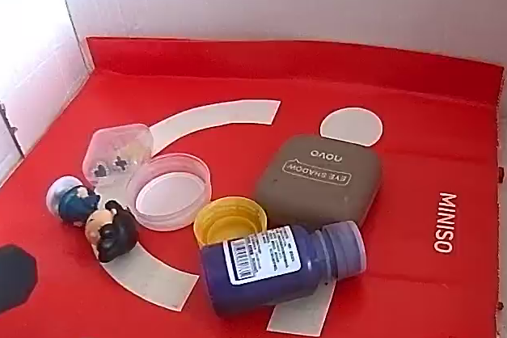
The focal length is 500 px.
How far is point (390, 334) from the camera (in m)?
0.17
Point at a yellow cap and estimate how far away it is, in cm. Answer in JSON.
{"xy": [230, 221], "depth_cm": 21.2}
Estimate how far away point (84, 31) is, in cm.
29.4
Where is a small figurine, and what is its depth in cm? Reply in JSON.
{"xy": [95, 218], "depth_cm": 20.4}
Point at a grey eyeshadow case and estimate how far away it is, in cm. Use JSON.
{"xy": [319, 178], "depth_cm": 21.1}
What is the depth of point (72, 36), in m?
0.29
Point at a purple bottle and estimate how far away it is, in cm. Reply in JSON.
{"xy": [281, 267], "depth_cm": 17.4}
